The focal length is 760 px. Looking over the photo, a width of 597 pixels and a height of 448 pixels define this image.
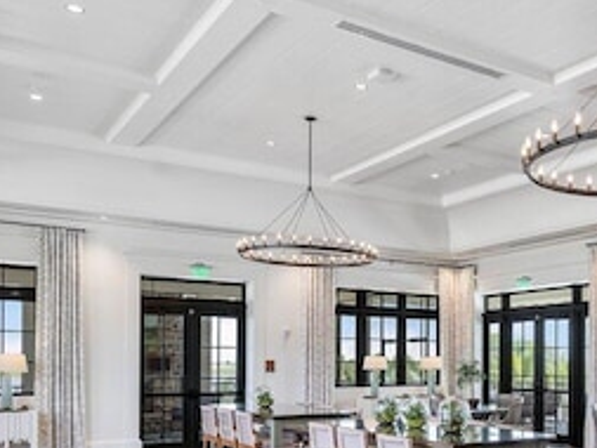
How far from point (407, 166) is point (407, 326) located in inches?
153

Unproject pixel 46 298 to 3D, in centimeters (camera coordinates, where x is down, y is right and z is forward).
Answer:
(102, -316, 1072)

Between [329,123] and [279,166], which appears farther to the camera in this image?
[279,166]

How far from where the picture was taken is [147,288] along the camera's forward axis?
38.3 feet

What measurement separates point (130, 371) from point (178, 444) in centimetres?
134

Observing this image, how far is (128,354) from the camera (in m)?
11.2

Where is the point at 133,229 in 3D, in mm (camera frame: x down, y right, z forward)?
(138, -2195, 11363)

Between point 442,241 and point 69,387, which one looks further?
point 442,241

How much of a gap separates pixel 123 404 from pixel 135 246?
220 cm

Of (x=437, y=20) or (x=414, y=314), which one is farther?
(x=414, y=314)

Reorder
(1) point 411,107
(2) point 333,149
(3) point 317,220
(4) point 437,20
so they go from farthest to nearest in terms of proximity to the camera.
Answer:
(3) point 317,220
(2) point 333,149
(1) point 411,107
(4) point 437,20

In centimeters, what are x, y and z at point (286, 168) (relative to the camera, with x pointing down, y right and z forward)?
(-75, -10, 1123)

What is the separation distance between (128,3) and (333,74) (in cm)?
190

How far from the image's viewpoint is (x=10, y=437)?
33.1 feet

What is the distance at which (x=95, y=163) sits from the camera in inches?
425

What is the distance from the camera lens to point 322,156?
10436mm

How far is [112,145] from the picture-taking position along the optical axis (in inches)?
408

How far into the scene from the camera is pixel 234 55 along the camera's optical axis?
7.24 metres

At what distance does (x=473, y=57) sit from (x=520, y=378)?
7.79m

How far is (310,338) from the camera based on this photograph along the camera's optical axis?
12.2 m

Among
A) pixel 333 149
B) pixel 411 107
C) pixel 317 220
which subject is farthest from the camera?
pixel 317 220

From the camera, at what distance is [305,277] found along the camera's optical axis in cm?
1236

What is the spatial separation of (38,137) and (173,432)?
14.5 ft
